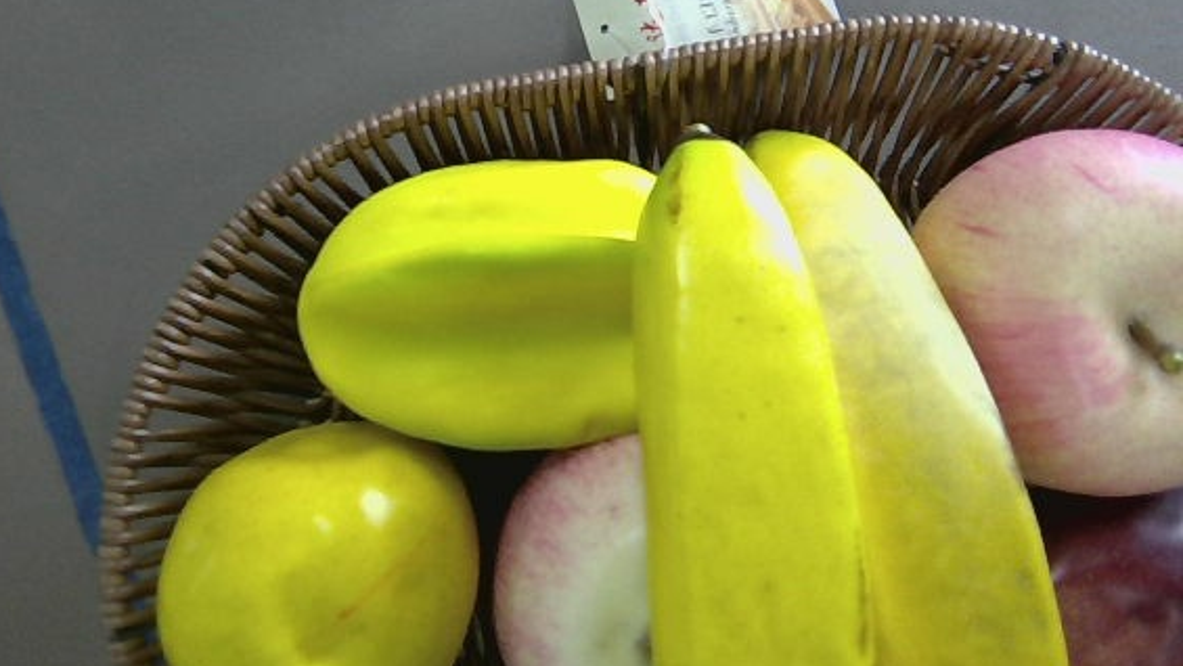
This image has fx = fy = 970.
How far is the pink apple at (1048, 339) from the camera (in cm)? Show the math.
Real size ≈ 7.8 cm
Edges: (1048, 132), (1048, 486)
Apparent size = 486 − 132 = 354 px
Distance = focal length × real size ÷ apparent size = 970 × 7.8 ÷ 354 = 21.4 cm
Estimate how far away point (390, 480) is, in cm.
20.7
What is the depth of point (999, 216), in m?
0.21
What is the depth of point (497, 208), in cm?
22.1
